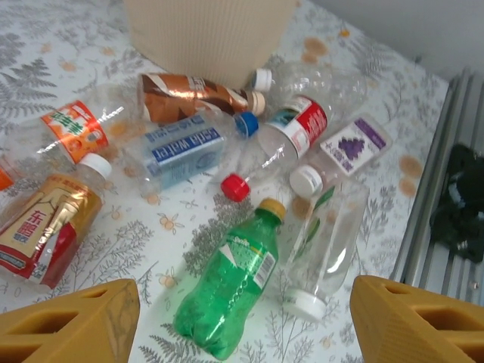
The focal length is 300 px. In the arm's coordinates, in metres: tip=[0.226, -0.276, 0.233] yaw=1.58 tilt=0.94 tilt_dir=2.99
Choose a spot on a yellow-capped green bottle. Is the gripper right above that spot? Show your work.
Yellow-capped green bottle: pixel (227, 295)
Spot straight below the gripper: (200, 318)
Offset right in the image: about 0.022 m
Offset up in the image: about 0.019 m
Image right, in the arm's axes = (cos(yaw), sin(yaw)) = (cos(1.58), sin(1.58)) = (-0.009, 1.000)
Image up, in the arm's axes = (-sin(yaw), cos(yaw)) = (-1.000, -0.009)
Move = offset right * image right + offset up * image up = 0.022 * (-0.009, 1.000) + 0.019 * (-1.000, -0.009) = (-0.019, 0.022) m
Goal = tip + move = (0.226, -0.276) + (-0.019, 0.022) = (0.207, -0.254) m
Length of the move = sqrt((-0.019)^2 + 0.022^2) = 0.029 m
Lined up (within 0.02 m)? 0.029 >= 0.02, so no
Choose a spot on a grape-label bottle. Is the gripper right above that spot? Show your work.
Grape-label bottle: pixel (349, 147)
Spot straight below the gripper: (200, 318)
Offset right in the image: about 0.184 m
Offset up in the image: about 0.203 m
Image right, in the arm's axes = (cos(yaw), sin(yaw)) = (cos(1.58), sin(1.58)) = (-0.009, 1.000)
Image up, in the arm's axes = (-sin(yaw), cos(yaw)) = (-1.000, -0.009)
Move = offset right * image right + offset up * image up = 0.184 * (-0.009, 1.000) + 0.203 * (-1.000, -0.009) = (-0.205, 0.182) m
Goal = tip + move = (0.226, -0.276) + (-0.205, 0.182) = (0.021, -0.094) m
Length of the move = sqrt((-0.205)^2 + 0.182^2) = 0.274 m
Lined up (within 0.02 m)? 0.274 >= 0.02, so no
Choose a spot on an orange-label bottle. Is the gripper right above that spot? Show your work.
Orange-label bottle: pixel (76, 129)
Spot straight below the gripper: (200, 318)
Offset right in the image: about -0.135 m
Offset up in the image: about 0.173 m
Image right, in the arm's axes = (cos(yaw), sin(yaw)) = (cos(1.58), sin(1.58)) = (-0.009, 1.000)
Image up, in the arm's axes = (-sin(yaw), cos(yaw)) = (-1.000, -0.009)
Move = offset right * image right + offset up * image up = -0.135 * (-0.009, 1.000) + 0.173 * (-1.000, -0.009) = (-0.172, -0.137) m
Goal = tip + move = (0.226, -0.276) + (-0.172, -0.137) = (0.054, -0.413) m
Length of the move = sqrt((-0.172)^2 + (-0.137)^2) = 0.220 m
Lined up (within 0.02 m)? 0.220 >= 0.02, so no
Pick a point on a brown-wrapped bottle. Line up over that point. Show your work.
Brown-wrapped bottle: pixel (193, 97)
Spot straight below the gripper: (200, 318)
Offset right in the image: about -0.022 m
Offset up in the image: about 0.238 m
Image right, in the arm's axes = (cos(yaw), sin(yaw)) = (cos(1.58), sin(1.58)) = (-0.009, 1.000)
Image up, in the arm's axes = (-sin(yaw), cos(yaw)) = (-1.000, -0.009)
Move = offset right * image right + offset up * image up = -0.022 * (-0.009, 1.000) + 0.238 * (-1.000, -0.009) = (-0.238, -0.024) m
Goal = tip + move = (0.226, -0.276) + (-0.238, -0.024) = (-0.012, -0.300) m
Length of the move = sqrt((-0.238)^2 + (-0.024)^2) = 0.239 m
Lined up before the move (within 0.02 m)? 0.239 >= 0.02, so no
